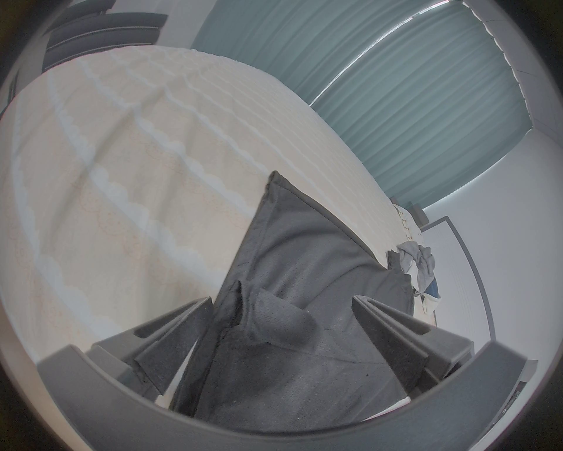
How much distance separates the camera from the point at [300, 217]? Use a full sentence.
Answer:
Relative to the camera, the point at [300, 217] sits at a depth of 201 millimetres.
Work out how far the point at [307, 220] is from the camera's viewpoint. Tell me briefly.
Answer:
The point at [307, 220] is at a depth of 208 millimetres.
Find the depth of the point at [186, 181]. Use a full sentence.
Answer:
The point at [186, 181] lies at roughly 126 millimetres from the camera.
For this photo, is the point at [396, 278] or the point at [208, 222] closer to the camera? Use a full sentence.
Answer:
Comparing how far the point at [396, 278] and the point at [208, 222] are from the camera, the nearer is the point at [208, 222].
What distance is there between the point at [300, 217] and the point at [396, 278]? Use a full sentence.
Answer:
Going straight from the point at [300, 217] to the point at [396, 278] covers 386 millimetres.
